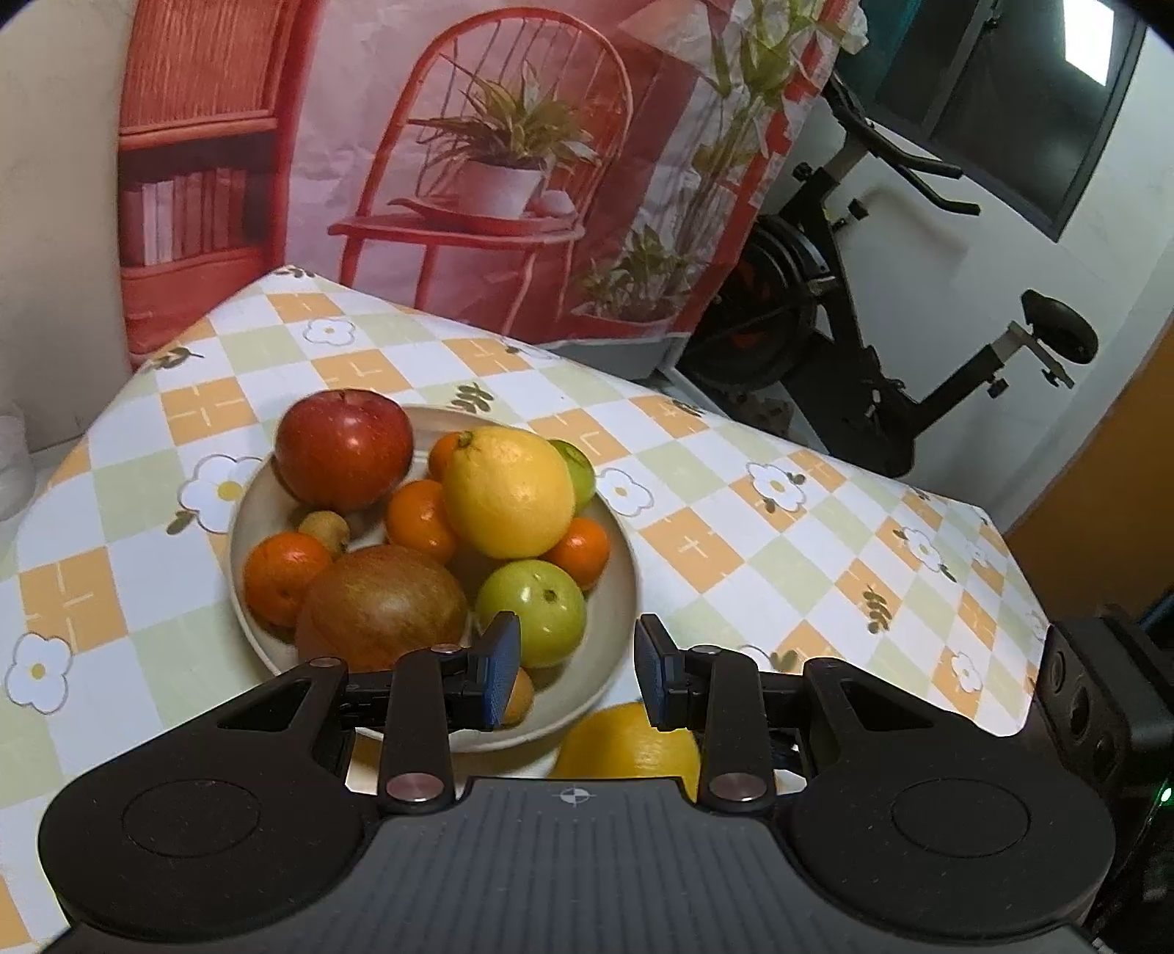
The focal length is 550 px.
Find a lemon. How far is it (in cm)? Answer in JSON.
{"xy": [507, 485], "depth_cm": 21.6}
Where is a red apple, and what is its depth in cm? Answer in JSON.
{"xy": [344, 445], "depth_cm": 22.3}
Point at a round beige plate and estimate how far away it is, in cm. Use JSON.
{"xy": [569, 690], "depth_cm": 22.8}
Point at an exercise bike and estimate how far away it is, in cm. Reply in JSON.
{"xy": [756, 336], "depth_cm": 133.4}
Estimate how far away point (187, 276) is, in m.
0.49
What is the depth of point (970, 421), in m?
1.22
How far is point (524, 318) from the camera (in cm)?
96.6
